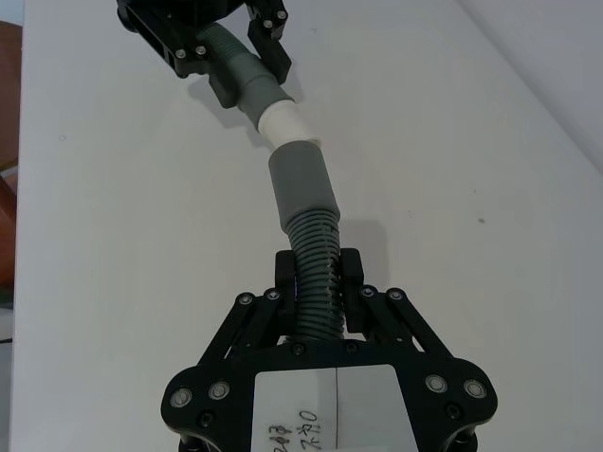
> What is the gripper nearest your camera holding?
A grey ribbed hose
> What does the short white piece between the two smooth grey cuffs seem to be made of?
It seems to be made of plastic.
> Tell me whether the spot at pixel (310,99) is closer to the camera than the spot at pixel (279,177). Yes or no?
no
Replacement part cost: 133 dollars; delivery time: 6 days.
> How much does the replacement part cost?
133 dollars
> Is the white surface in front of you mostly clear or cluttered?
Mostly clear
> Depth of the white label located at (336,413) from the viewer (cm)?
10.0 cm
